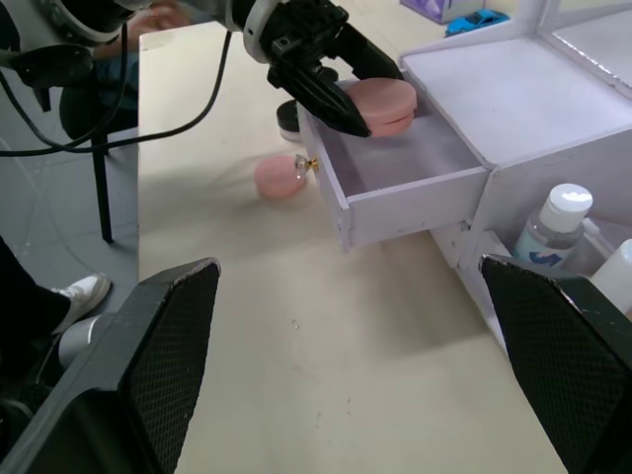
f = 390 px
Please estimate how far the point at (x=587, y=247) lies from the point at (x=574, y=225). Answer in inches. 0.6
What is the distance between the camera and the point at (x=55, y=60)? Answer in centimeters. 31.5
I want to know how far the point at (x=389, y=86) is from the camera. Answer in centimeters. 29.0
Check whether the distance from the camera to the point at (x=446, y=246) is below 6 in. no
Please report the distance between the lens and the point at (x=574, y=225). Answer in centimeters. 22.6
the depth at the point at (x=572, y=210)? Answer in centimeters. 22.1
